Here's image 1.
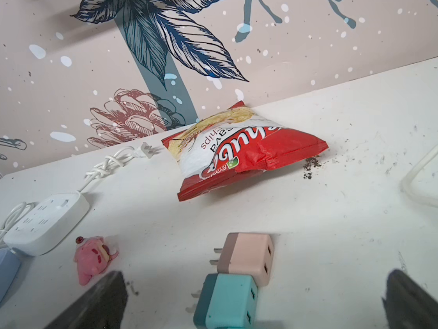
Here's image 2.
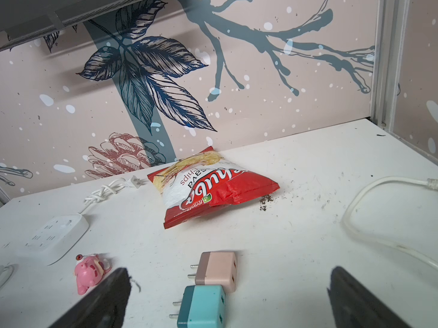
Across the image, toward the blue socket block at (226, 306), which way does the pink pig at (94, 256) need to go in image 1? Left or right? right
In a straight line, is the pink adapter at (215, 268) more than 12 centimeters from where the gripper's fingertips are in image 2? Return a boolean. true
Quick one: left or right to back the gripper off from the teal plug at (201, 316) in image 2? right
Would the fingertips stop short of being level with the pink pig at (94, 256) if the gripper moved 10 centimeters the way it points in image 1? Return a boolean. true
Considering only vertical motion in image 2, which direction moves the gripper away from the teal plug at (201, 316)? up
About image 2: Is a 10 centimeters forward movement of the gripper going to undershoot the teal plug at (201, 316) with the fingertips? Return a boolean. false
